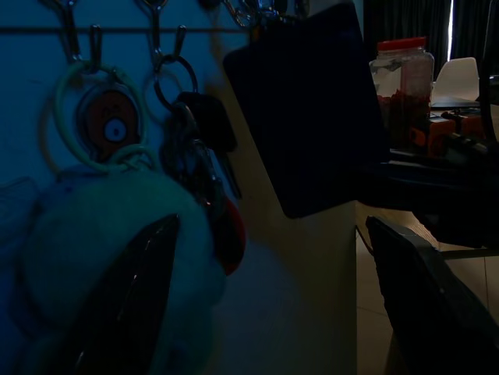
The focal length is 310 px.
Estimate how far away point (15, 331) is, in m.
0.089
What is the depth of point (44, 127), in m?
0.097
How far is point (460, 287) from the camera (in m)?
0.069
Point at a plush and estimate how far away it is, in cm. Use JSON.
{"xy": [93, 249], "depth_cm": 9.0}
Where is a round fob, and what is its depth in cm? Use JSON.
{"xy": [109, 125], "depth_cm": 11.6}
